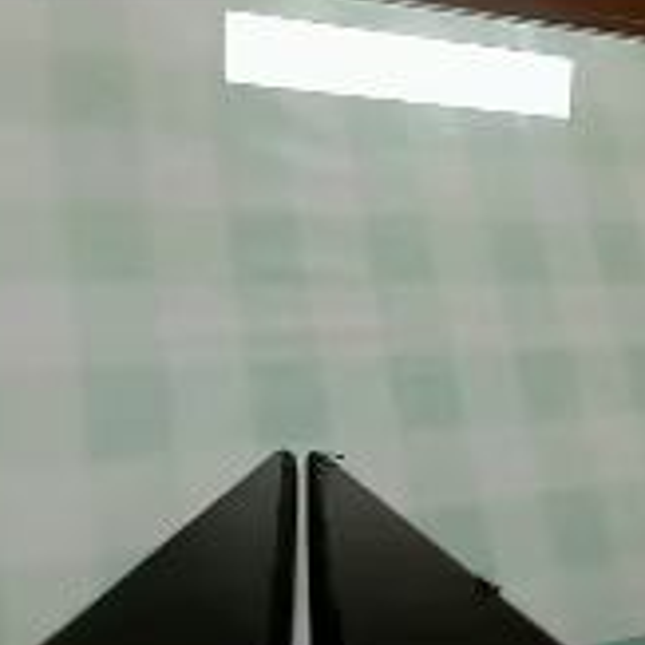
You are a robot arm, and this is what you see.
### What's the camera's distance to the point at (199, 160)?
46.6 cm

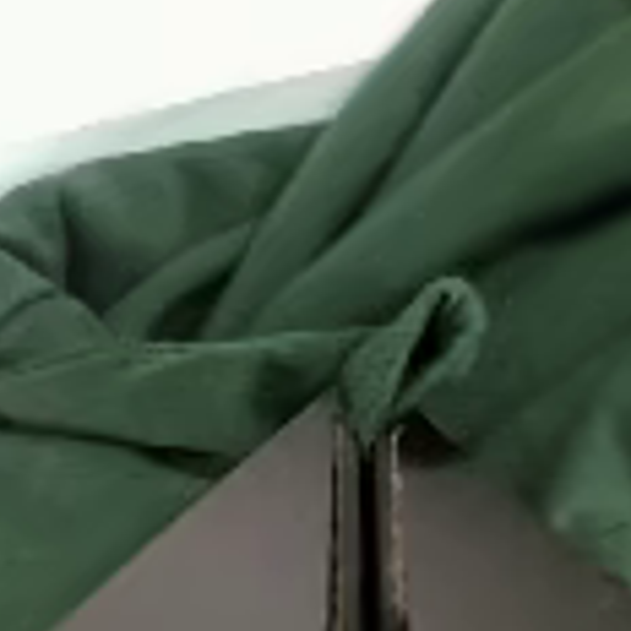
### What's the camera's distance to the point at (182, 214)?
19.5 cm

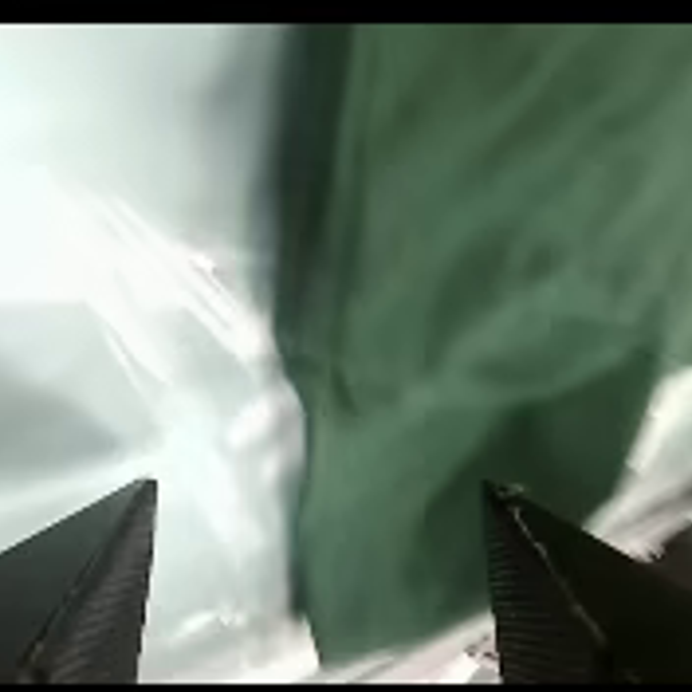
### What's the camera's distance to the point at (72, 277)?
14.1 cm

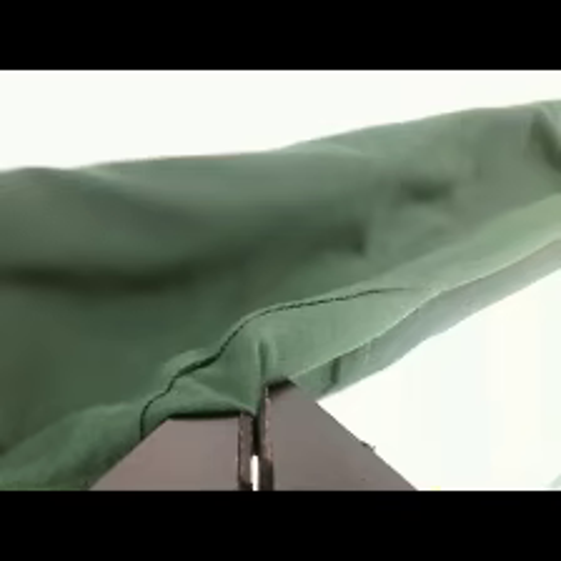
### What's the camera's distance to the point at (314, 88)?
32.8 cm

